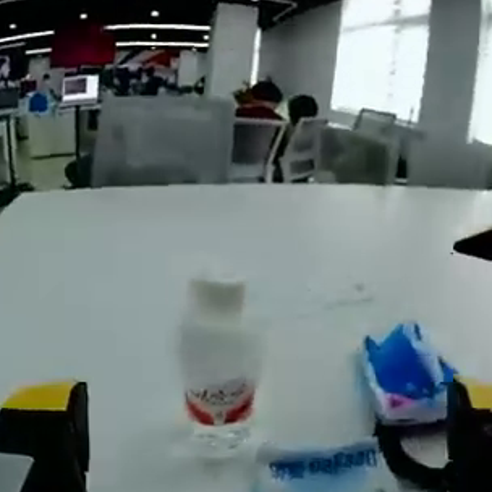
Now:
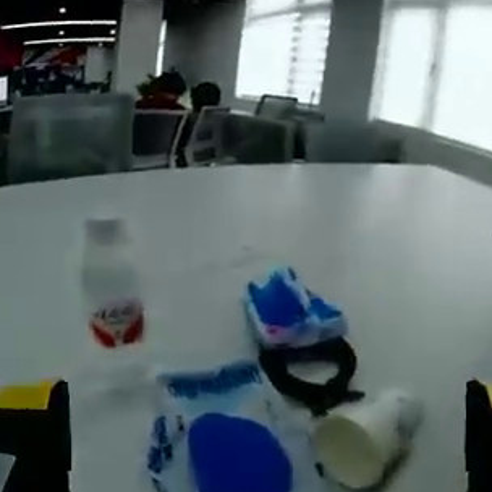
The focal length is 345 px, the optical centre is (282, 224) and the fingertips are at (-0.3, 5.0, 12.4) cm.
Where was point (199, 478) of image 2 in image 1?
out of view
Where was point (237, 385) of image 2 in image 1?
[348, 467]
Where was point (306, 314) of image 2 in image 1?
[437, 389]
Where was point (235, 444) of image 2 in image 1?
out of view
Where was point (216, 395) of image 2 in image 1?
[323, 479]
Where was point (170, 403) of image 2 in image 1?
[270, 485]
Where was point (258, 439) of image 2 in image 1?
out of view
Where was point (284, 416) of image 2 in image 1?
out of view
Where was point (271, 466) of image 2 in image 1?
out of view
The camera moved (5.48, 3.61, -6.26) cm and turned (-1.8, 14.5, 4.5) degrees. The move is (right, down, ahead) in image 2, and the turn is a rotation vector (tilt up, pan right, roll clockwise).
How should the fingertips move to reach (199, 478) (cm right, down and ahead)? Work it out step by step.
In image 1: out of view, so can't triangulate
Estimated depth ≈ 20.9 cm
Right of the camera ≈ -6.4 cm
Down from the camera ≈ 19.8 cm
Offset = (right, down, depth) − fingertips = (-6.4, 19.8, 20.9) − (-0.3, 5.0, 12.4) = (-6.1, 14.8, 8.5) cm
Between the fingers? no
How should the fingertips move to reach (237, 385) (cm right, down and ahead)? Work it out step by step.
In image 1: (348, 467)
Lens distortion: too large to triangulate
Estimated depth ≈ 30.5 cm
Right of the camera ≈ -4.4 cm
Down from the camera ≈ 15.6 cm
Offset = (right, down, depth) − fingertips = (-4.4, 15.6, 30.5) − (-0.3, 5.0, 12.4) = (-4.1, 10.6, 18.1) cm
Between the fingers? no
